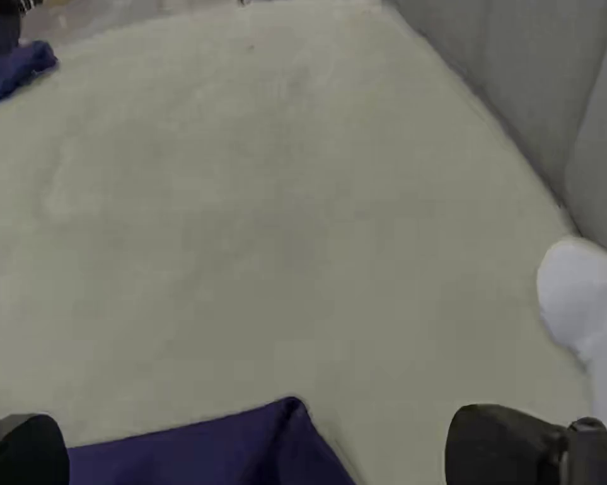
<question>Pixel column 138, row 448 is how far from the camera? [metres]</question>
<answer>Around 0.151 metres.</answer>
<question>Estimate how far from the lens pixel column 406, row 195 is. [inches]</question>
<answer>Around 10.4 inches.</answer>
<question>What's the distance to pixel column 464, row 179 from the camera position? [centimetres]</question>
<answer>Around 27.4 centimetres.</answer>
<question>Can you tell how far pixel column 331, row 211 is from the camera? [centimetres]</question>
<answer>Around 25.5 centimetres.</answer>
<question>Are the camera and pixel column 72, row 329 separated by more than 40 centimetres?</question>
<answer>No.</answer>
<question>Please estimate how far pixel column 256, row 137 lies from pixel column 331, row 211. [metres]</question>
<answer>Around 0.114 metres.</answer>
